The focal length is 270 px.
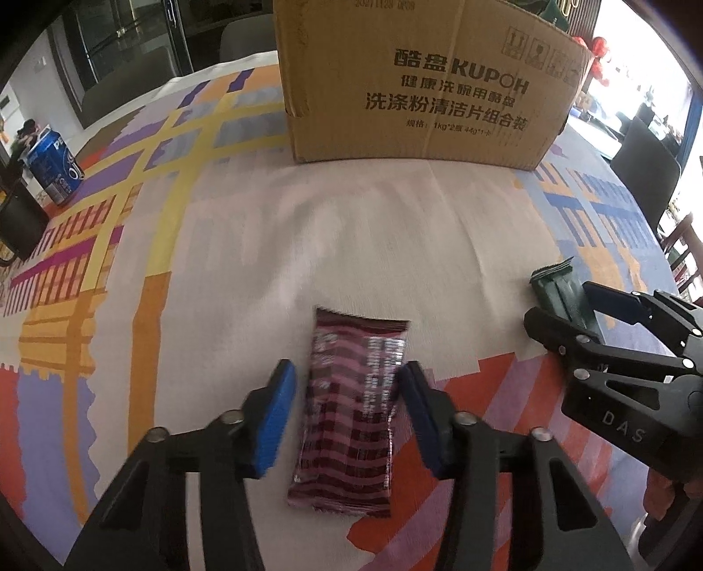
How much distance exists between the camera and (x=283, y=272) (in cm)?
14.5

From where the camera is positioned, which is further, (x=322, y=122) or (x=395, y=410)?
(x=322, y=122)

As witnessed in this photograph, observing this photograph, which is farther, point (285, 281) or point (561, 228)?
point (561, 228)

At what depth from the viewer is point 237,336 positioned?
12.9 centimetres

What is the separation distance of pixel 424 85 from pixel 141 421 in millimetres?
261

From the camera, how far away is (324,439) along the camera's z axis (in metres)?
0.103

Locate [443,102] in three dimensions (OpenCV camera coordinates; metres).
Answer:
(0.065, -0.133, 0.139)

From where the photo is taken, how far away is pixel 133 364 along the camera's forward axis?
0.119 metres

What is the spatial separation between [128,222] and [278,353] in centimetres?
18.3

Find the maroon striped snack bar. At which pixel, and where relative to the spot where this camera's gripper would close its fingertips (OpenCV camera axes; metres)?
[351,412], offset (0.002, 0.014, -0.022)

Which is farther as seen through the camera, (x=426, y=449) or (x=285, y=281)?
(x=285, y=281)

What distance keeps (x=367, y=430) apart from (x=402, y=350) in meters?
0.040

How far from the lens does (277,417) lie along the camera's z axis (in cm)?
8.6

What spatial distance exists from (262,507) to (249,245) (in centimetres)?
14.3

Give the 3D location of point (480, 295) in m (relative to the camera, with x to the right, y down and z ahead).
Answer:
(0.075, -0.002, 0.141)

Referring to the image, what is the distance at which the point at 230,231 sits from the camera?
157mm

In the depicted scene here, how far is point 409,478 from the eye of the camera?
10.1 centimetres

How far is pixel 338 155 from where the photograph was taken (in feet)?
0.590
